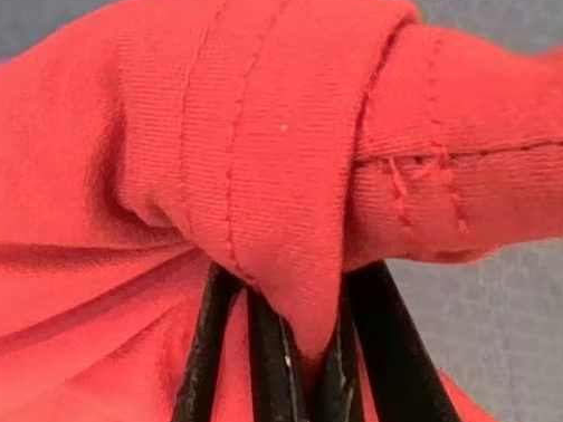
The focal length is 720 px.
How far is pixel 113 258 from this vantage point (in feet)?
0.487

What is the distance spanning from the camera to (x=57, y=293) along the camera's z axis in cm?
15.1

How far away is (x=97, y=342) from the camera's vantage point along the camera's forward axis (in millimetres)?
160

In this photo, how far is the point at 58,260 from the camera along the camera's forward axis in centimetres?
14.7

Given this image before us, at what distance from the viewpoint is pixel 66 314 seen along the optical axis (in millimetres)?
159
